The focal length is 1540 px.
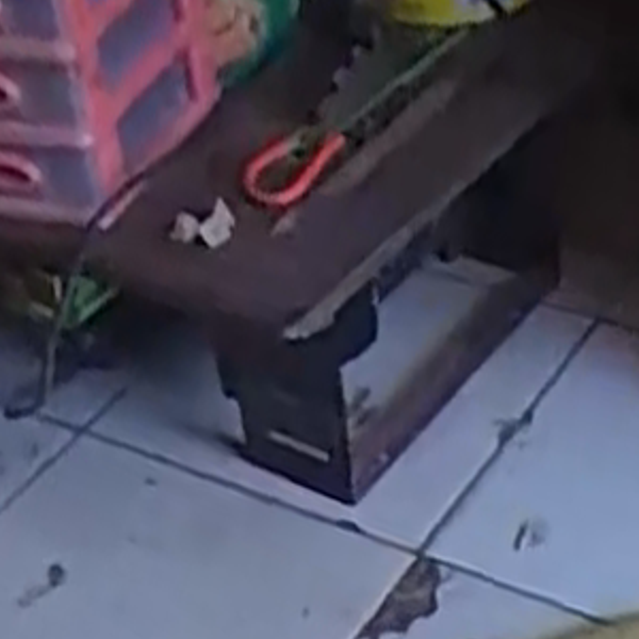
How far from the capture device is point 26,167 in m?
0.912

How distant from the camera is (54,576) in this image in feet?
3.365

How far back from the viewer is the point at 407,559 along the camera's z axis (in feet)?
3.308

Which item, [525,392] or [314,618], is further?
[525,392]

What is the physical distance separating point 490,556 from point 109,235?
1.069 ft

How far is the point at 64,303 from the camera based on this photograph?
3.169 ft

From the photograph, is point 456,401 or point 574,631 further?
point 456,401

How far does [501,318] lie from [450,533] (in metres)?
0.219

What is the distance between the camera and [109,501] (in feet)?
3.552

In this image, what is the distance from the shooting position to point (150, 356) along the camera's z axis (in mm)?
1118

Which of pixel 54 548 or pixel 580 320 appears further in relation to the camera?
pixel 580 320

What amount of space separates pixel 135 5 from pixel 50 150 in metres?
0.121

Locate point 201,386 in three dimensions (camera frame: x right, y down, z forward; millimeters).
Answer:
(-84, 48, 1101)

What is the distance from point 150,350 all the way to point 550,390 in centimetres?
29.5

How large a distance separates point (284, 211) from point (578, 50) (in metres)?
0.353

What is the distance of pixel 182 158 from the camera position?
3.126 ft

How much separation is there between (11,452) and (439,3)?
442mm

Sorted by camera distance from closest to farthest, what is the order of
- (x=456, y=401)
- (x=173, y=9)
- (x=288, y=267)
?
(x=288, y=267) → (x=173, y=9) → (x=456, y=401)

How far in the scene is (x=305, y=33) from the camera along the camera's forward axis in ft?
3.393

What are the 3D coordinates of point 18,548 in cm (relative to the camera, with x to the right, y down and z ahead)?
(-20.4, 15.5, 104.7)

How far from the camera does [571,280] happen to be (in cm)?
124.5

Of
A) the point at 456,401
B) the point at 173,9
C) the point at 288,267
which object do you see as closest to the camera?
the point at 288,267

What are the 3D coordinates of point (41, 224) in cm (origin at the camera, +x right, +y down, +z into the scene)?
(-16.6, -5.6, 92.6)
